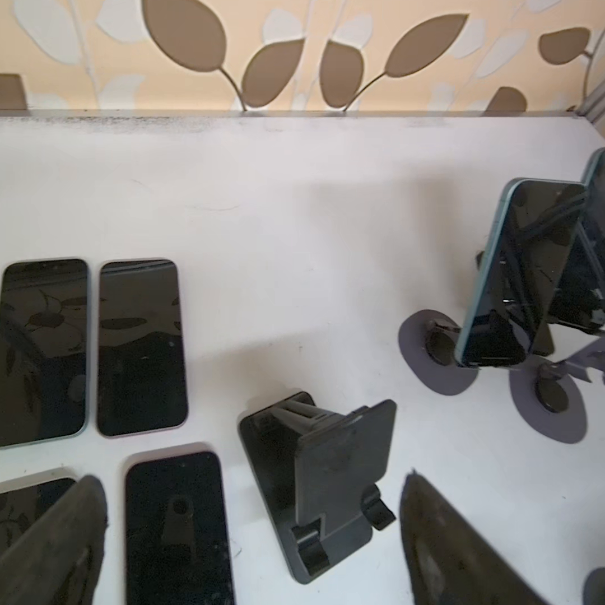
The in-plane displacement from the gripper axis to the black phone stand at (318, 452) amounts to 3.4 cm to the right and 8.1 cm down.
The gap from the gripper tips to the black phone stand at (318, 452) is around 11.8 cm.
